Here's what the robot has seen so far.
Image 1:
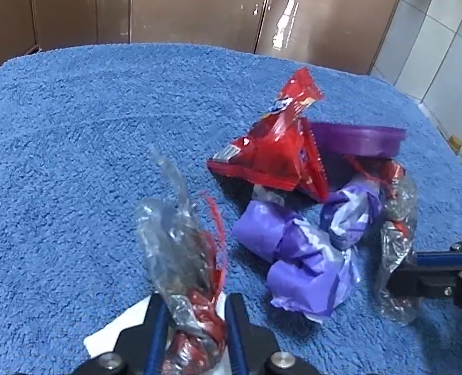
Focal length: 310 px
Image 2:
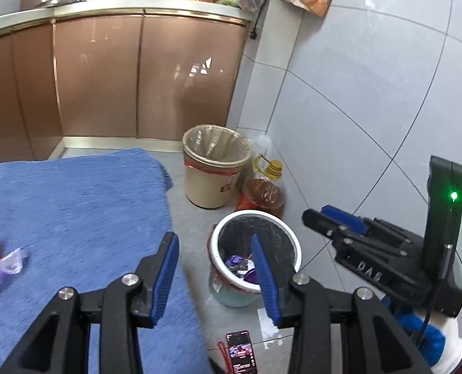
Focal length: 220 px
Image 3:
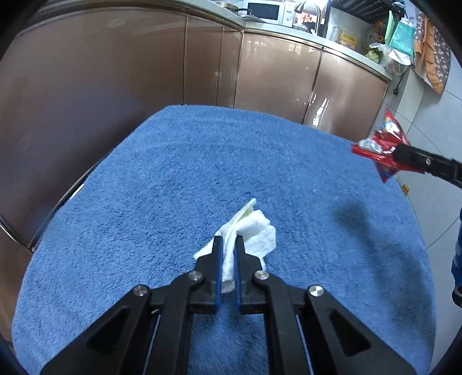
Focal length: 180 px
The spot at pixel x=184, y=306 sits 2.3 inches from the camera.
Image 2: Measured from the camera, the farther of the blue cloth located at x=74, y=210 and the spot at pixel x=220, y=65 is the spot at pixel x=220, y=65.
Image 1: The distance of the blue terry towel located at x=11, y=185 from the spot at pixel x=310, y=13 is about 41.4 inches.
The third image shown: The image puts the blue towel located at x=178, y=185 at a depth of 8.2 inches.
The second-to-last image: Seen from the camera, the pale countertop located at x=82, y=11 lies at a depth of 21.7 inches.
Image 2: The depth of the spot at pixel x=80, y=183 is 12.4 inches.
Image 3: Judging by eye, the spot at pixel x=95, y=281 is 4.5 inches from the camera.
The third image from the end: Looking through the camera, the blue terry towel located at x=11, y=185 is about 6.7 inches away.
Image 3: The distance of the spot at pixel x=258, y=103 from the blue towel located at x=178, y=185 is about 38.8 inches.
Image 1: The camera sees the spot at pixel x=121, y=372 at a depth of 2.6 inches.
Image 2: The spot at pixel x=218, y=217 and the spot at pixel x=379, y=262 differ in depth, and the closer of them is the spot at pixel x=379, y=262.
